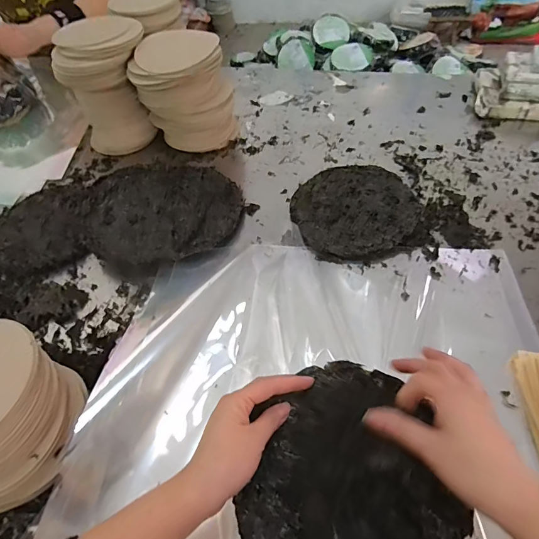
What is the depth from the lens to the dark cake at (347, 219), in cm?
62.2
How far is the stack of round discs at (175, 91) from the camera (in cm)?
72.1
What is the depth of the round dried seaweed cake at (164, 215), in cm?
64.3
